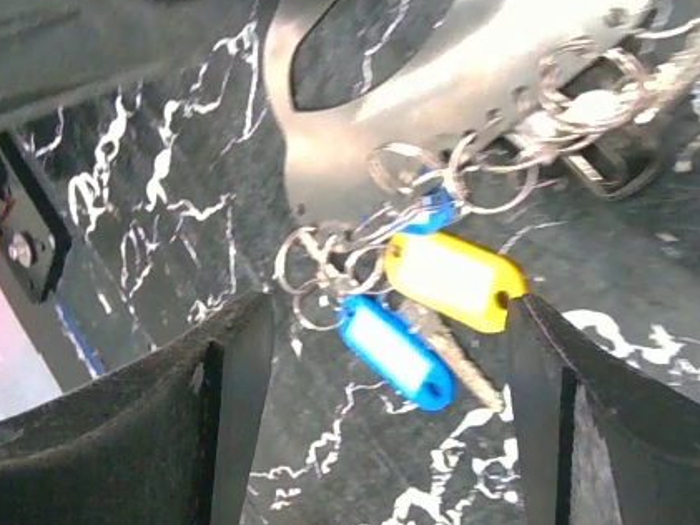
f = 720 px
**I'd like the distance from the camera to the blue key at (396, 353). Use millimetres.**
It's roughly 234 mm from the lens.

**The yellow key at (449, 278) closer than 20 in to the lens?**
Yes

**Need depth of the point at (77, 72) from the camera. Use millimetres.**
Its depth is about 204 mm.

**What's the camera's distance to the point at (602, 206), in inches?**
About 6.8 in.

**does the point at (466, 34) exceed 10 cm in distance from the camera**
Yes

